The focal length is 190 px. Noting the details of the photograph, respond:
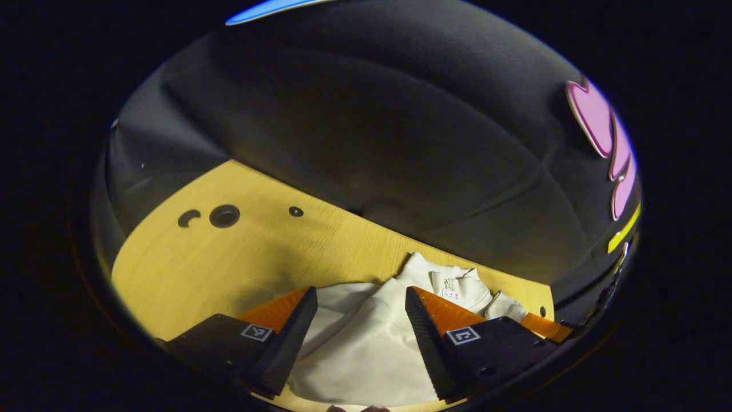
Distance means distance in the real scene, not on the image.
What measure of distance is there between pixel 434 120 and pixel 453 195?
11.0 centimetres

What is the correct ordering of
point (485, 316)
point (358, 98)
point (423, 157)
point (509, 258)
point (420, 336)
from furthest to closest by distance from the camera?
point (509, 258) > point (485, 316) > point (423, 157) > point (358, 98) > point (420, 336)

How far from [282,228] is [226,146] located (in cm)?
22.8

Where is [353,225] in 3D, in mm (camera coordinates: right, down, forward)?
(-22, 34, 321)

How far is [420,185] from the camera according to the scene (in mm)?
216

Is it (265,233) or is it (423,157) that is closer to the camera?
(423,157)

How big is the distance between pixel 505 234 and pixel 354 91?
0.996 feet

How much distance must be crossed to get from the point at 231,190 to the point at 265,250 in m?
0.16

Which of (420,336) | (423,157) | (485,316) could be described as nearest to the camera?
(420,336)

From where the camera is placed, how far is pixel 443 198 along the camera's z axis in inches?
8.66

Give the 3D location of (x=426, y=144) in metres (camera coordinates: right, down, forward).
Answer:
(0.061, -0.073, 0.166)

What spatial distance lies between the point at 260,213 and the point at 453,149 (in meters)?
0.30

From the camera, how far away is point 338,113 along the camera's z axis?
0.539 ft

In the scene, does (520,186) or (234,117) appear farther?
(234,117)

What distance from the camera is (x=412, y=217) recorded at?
0.906 feet

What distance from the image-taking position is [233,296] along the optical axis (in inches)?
6.17

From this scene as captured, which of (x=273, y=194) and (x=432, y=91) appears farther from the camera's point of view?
(x=273, y=194)

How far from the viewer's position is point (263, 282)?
0.19 m

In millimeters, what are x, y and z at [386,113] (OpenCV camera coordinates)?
(19, -103, 150)

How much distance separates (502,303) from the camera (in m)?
0.24

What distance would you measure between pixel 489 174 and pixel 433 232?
15.4 centimetres

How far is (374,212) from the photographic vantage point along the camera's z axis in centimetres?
29.9

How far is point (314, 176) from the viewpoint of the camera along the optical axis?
0.27 meters
